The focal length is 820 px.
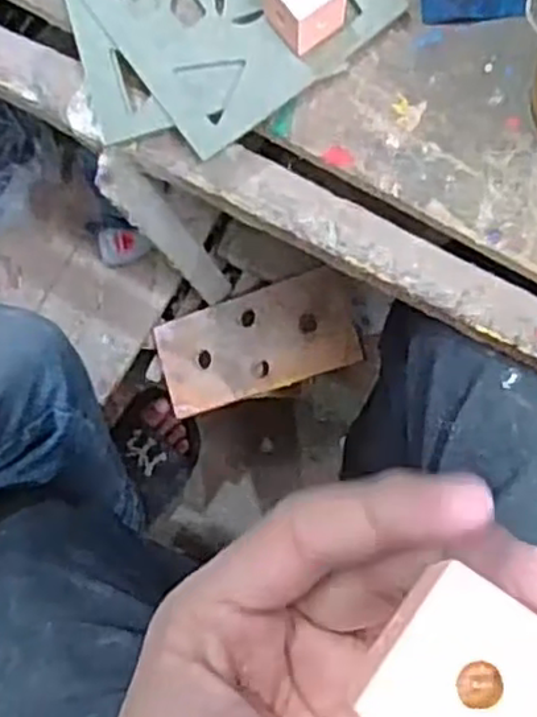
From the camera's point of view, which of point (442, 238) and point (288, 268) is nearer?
point (442, 238)

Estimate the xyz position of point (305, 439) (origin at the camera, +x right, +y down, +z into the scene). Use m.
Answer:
(0.050, 0.107, 1.068)

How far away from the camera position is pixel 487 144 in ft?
1.431

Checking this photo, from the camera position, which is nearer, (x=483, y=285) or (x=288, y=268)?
(x=483, y=285)

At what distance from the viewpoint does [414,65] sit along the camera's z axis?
45.0 cm

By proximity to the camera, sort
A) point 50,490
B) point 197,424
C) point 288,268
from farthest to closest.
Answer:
point 197,424 > point 288,268 > point 50,490

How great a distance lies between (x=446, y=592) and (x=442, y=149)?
1.145 feet

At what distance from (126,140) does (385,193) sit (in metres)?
0.147

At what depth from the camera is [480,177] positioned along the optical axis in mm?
433

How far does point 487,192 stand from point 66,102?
0.799ft

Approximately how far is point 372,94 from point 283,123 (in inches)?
2.00

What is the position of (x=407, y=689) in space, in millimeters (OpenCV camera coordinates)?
(23, 54, 128)

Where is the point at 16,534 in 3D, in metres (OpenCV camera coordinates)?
(-0.185, 0.132, 0.620)

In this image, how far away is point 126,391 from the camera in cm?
111.3

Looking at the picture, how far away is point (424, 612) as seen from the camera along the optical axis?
131mm

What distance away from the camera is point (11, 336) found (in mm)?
581

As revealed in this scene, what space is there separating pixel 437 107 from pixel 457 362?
0.455 ft

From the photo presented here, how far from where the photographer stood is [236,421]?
1.073m

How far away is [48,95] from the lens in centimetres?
49.8

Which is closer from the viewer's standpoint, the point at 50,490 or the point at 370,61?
the point at 370,61

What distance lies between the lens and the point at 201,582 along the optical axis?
0.608 ft

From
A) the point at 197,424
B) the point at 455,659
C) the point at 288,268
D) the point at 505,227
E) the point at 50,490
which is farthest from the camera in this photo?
the point at 197,424

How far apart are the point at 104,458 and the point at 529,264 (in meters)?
0.440
